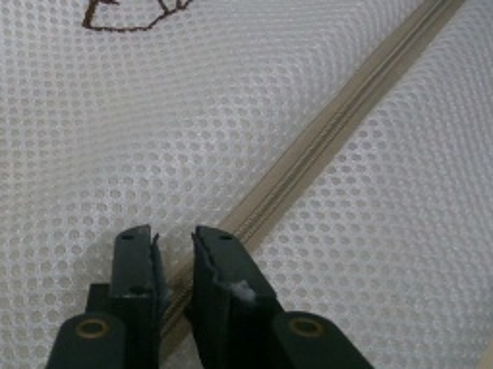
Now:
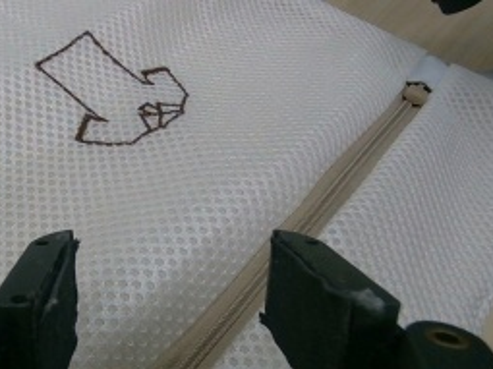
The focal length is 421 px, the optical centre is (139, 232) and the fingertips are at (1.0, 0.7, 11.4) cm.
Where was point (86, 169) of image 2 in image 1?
[96, 59]
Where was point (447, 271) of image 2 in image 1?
out of view
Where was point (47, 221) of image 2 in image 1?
[58, 119]
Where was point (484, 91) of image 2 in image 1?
out of view
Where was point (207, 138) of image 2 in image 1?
[234, 19]
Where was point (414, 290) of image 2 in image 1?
[465, 185]
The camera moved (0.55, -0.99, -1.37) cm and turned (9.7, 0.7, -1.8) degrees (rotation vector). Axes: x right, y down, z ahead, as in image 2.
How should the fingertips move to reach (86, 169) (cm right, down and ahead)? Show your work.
Same point in image 1: (96, 59)
Lens distortion: small
Corrected for the turn = (96, 59) rotated by (-9.7, -0.7, 1.8) degrees = (97, 136)
Shift in y = 136 - 169 = -33 px
Pixels from centre = 136 - 232 = -96 px
Depth = (focal length · move down - pixels from centre · move ahead) / shift = (421 · (-0.99) - (-96) · (-1.37)) / (-33) = (-416.79 - 131.52) / (-33) = -548.31 / (-33) = 16.6 cm
Right of the camera = (x - centre x) · depth / focal length = (86 - 139) · 16.6 / 421 = -2.1 cm
Down from the camera = (y - centre y) · depth / focal length = (169 - 232) · 16.6 / 421 = -2.5 cm
From the fingertips = (right, down, depth) - fingertips = (-2.1, -2.5, 16.6) - (1.0, 0.7, 11.4) = (-3.1, -3.2, 5.2) cm
Would the fingertips close on that exact spot? no
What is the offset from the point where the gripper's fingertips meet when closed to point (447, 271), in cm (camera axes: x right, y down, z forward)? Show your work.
Same point in image 1: out of view, so can't triangulate
Estimated depth ≈ 15.9 cm
Right of the camera ≈ 11.8 cm
Down from the camera ≈ 1.5 cm
From the fingertips = (right, down, depth) - fingertips = (11.8, 1.5, 15.9) - (1.0, 0.7, 11.4) = (10.8, 0.8, 4.5) cm
Would the fingertips close on that exact spot? no
